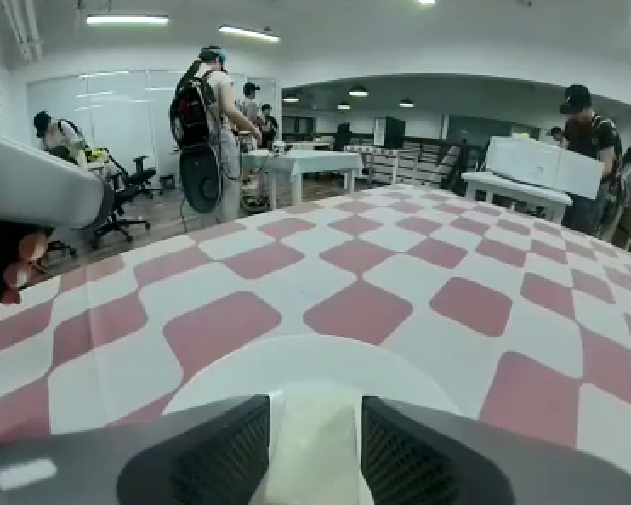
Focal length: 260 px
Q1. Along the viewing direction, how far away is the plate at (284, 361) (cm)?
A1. 14.6 centimeters.

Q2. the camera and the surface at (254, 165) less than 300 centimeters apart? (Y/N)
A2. Y.

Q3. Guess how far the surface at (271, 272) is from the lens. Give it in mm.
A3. 261 millimeters.

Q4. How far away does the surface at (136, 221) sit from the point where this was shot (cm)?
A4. 265.2 centimeters.

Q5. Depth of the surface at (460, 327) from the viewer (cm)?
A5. 18.4 centimeters.

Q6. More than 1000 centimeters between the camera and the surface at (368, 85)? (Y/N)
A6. N.

